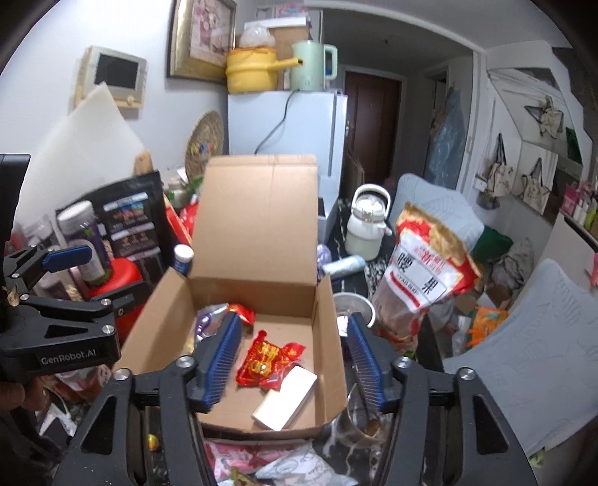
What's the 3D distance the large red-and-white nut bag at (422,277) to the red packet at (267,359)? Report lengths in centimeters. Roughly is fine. 26 centimeters
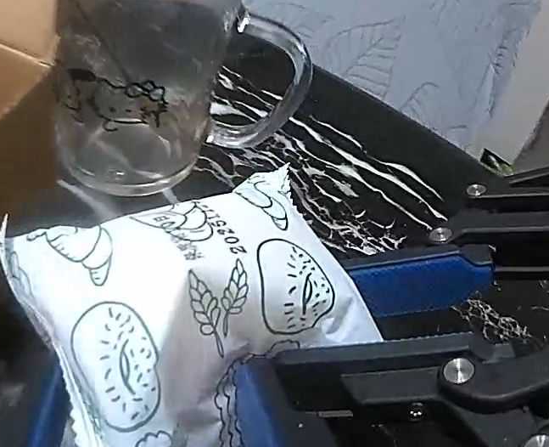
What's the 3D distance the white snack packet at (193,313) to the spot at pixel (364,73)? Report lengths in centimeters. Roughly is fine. 57 centimeters
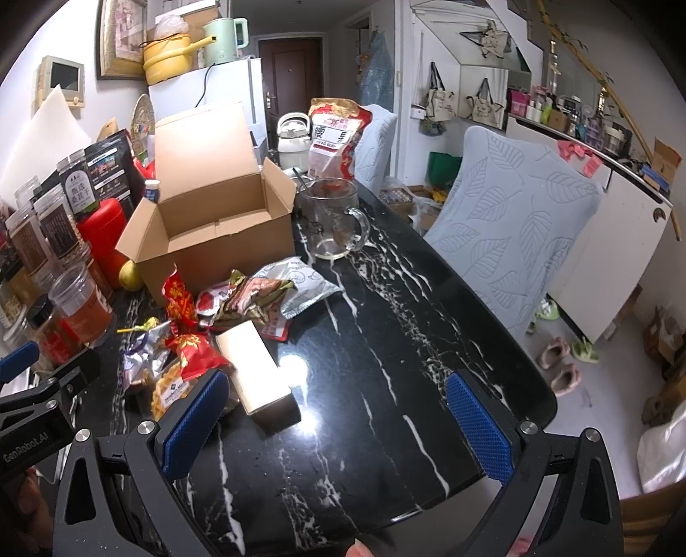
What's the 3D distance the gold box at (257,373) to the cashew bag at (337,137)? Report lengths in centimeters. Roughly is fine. 45 centimeters
